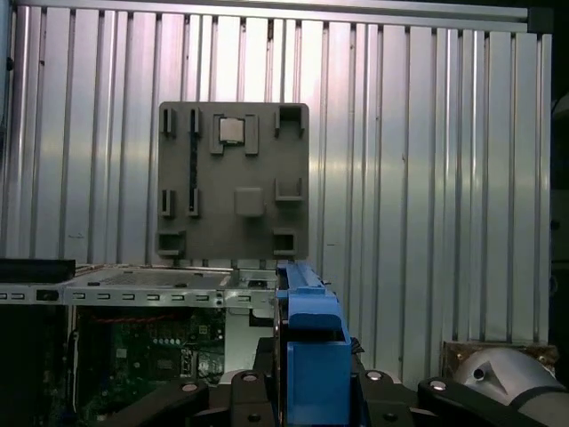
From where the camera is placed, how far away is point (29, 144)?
19.06 inches

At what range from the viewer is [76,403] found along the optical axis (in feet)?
1.29

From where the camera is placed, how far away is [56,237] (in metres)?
0.48

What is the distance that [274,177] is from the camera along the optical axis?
48.8cm

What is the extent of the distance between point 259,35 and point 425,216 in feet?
1.16

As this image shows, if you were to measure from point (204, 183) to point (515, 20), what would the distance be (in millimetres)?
519

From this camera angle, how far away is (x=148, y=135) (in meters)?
0.49

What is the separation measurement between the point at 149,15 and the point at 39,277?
1.264ft

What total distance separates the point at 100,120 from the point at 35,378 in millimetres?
349

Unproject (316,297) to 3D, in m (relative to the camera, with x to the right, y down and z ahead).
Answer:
(0.012, 0.029, 0.129)

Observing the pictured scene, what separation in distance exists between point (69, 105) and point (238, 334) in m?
0.40

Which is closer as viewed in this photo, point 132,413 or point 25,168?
point 132,413

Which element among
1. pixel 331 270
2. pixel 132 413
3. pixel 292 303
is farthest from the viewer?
pixel 331 270

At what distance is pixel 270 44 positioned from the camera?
0.51m

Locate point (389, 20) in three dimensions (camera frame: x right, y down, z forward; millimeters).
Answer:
(156, -289, 509)

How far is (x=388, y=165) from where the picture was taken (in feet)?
1.66

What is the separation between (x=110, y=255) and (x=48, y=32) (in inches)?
12.86

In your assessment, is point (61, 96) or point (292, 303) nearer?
point (292, 303)

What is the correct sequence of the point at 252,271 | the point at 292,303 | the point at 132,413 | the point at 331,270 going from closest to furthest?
1. the point at 132,413
2. the point at 292,303
3. the point at 252,271
4. the point at 331,270

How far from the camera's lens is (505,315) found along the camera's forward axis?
505 millimetres

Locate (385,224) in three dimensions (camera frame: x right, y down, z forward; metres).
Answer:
(0.146, 0.008, 0.502)

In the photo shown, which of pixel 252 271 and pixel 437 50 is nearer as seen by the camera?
pixel 252 271

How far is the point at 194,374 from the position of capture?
46.3 centimetres
